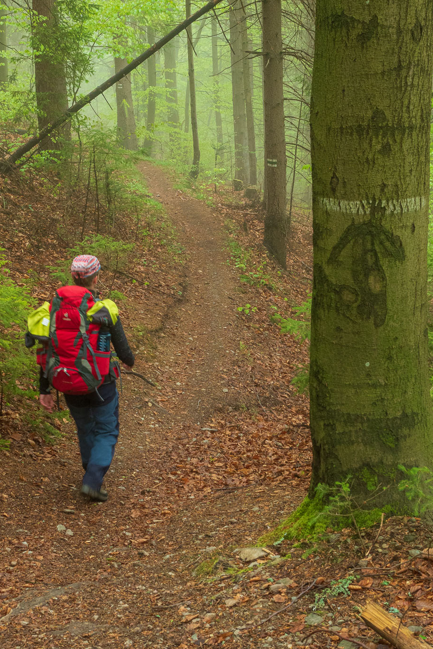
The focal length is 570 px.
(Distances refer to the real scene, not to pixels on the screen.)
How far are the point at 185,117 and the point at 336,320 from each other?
34.9 m

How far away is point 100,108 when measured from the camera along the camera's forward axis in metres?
49.8

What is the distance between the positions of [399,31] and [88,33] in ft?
31.6

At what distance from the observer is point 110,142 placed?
12.3m

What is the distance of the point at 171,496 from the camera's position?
18.4ft

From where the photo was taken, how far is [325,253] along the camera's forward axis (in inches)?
127

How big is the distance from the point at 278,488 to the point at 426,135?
321 cm

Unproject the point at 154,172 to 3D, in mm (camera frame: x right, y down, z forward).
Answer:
(-2691, -6545, 24320)

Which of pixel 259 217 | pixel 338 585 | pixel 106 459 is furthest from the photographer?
pixel 259 217

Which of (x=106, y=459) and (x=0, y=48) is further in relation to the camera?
(x=0, y=48)

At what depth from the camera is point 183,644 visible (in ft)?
9.56

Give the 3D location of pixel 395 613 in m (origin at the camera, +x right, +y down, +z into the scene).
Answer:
(0.81, 1.31, 2.57)

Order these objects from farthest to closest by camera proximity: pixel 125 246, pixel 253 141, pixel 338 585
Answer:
pixel 253 141
pixel 125 246
pixel 338 585

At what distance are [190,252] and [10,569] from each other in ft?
37.6

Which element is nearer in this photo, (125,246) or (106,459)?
(106,459)

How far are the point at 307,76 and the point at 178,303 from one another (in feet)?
24.4

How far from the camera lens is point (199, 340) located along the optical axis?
10.5 meters

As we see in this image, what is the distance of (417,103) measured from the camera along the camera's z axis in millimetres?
3054

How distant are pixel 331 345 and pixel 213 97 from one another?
35785mm

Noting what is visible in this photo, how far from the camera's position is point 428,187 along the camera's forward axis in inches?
128

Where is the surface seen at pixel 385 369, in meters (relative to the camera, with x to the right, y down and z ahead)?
(0.93, 0.25, 3.17)

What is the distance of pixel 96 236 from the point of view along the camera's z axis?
1063 centimetres
